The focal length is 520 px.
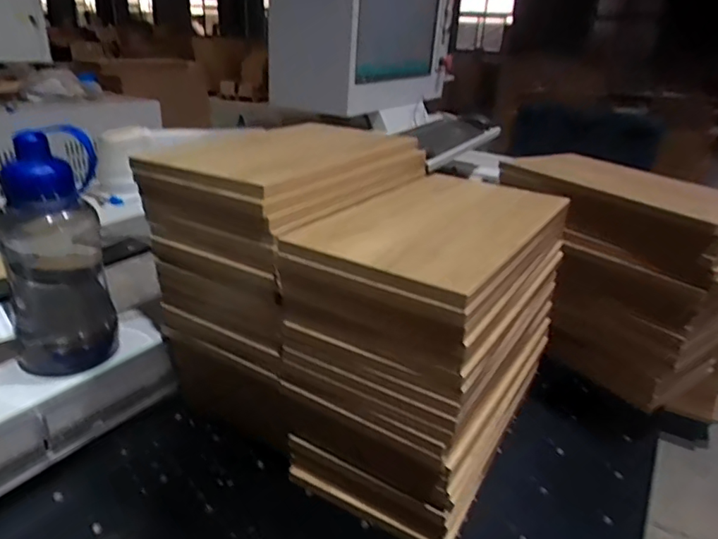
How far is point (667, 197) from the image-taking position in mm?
821

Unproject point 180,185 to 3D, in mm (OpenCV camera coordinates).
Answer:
(-190, -89, 557)

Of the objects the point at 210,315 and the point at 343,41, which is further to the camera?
the point at 343,41

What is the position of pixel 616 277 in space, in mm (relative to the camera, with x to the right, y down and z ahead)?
(369, 12, 751)

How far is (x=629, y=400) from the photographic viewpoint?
0.788 m

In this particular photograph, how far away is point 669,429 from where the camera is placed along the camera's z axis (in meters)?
2.024

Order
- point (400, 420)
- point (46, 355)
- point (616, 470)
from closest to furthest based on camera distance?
point (400, 420) < point (46, 355) < point (616, 470)

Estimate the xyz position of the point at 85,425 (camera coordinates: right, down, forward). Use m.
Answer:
(-0.318, 0.182, 0.610)

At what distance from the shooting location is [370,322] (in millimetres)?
486

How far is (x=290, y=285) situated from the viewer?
52.0cm

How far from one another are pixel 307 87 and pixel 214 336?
756mm

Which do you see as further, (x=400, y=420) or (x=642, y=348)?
(x=642, y=348)

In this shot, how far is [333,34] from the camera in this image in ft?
3.588

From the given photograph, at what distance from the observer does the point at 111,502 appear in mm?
576

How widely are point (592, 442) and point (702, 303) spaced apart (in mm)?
230

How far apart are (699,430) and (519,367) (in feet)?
5.984

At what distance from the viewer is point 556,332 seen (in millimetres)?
839

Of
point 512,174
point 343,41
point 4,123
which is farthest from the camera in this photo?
point 4,123

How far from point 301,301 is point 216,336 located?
150 mm

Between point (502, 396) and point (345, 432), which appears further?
point (502, 396)

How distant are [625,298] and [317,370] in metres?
0.478

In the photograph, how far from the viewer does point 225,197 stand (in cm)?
52.5

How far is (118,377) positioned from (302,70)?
0.805 meters
